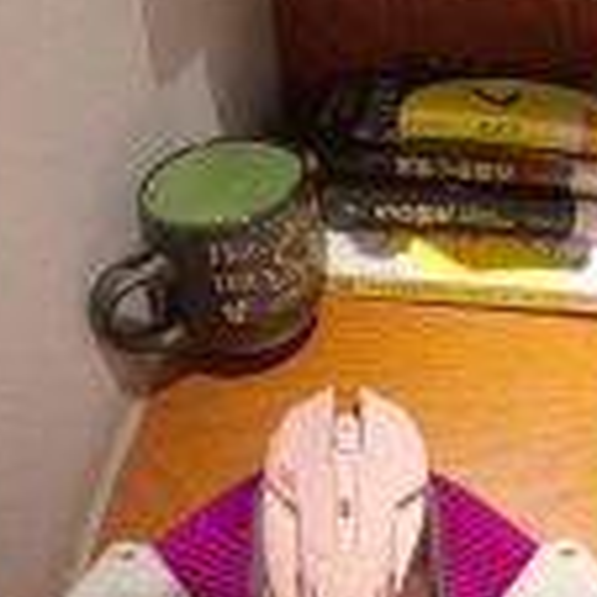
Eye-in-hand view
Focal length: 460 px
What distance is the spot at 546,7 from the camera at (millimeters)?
297 millimeters
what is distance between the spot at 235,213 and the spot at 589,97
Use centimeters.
28.6 centimeters
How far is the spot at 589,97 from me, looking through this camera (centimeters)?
27.6 centimeters
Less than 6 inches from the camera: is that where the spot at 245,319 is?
no
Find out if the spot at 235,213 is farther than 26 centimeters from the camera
no
